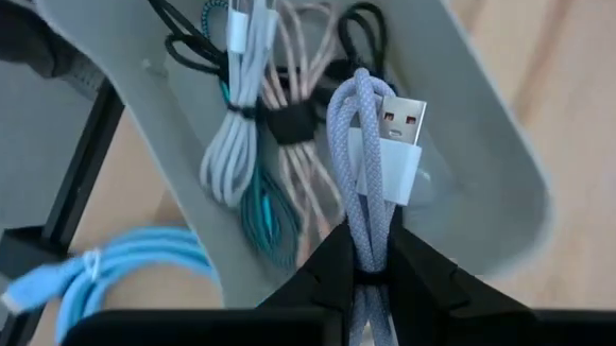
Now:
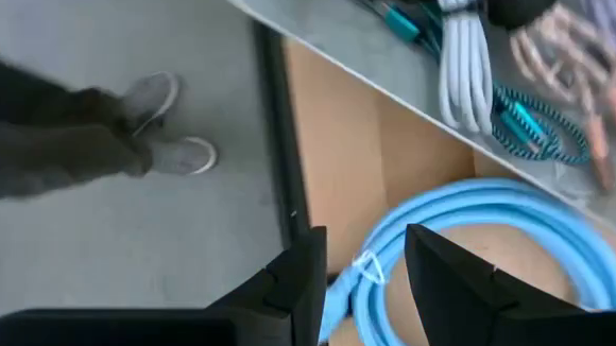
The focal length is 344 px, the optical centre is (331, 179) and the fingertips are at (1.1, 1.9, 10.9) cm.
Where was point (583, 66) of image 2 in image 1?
[308, 195]
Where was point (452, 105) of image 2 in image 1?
[208, 171]
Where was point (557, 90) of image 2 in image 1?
[293, 202]
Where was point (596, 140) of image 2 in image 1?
[300, 254]
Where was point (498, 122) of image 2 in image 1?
[250, 203]
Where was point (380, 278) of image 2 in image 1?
[93, 279]
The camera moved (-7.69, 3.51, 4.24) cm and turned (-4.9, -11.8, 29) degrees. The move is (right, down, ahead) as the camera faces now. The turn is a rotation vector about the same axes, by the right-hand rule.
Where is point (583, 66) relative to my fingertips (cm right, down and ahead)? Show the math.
In image 1: (308, 195)
Lens distortion: small
Without the rotation = (308, 195) rotated by (4.9, 11.8, -29) degrees = (380, 158)
Disparity in x = 380 - 583 = -203 px
Pixels from centre = 380 - 331 = 49 px
Depth = (focal length · move right - pixels from centre · move ahead) / disparity = (344 · (-7.69) - 49 · 4.24) / (-203) = (-2645.36 - 207.76) / (-203) = -2853.12 / (-203) = 14.1 cm
Right of the camera ≈ 10.5 cm
Down from the camera ≈ -4.7 cm
Offset = (right, down, depth) - fingertips = (10.5, -4.7, 14.1) - (1.1, 1.9, 10.9) = (9.4, -6.6, 3.2) cm
Is that point where the fingertips would close? no
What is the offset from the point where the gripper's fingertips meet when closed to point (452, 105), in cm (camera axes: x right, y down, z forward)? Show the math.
In image 1: (208, 171)
Lens distortion: small
Without the rotation = (208, 171) rotated by (4.9, 11.8, -29) degrees = (284, 184)
Disparity in x = 284 - 452 = -168 px
Pixels from centre = 284 - 331 = -47 px
Depth = (focal length · move right - pixels from centre · move ahead) / disparity = (344 · (-7.69) - (-47) · 4.24) / (-168) = (-2645.36 - (-199.28)) / (-168) = -2446.08 / (-168) = 14.6 cm
Right of the camera = (x - centre x) · depth / focal length = (452 - 331) · 14.6 / 344 = 5.1 cm
Down from the camera = (y - centre y) · depth / focal length = (105 - 179) · 14.6 / 344 = -3.1 cm
Offset = (right, down, depth) - fingertips = (5.1, -3.1, 14.6) - (1.1, 1.9, 10.9) = (4.0, -5.0, 3.7) cm
Is that point where the fingertips would close? no
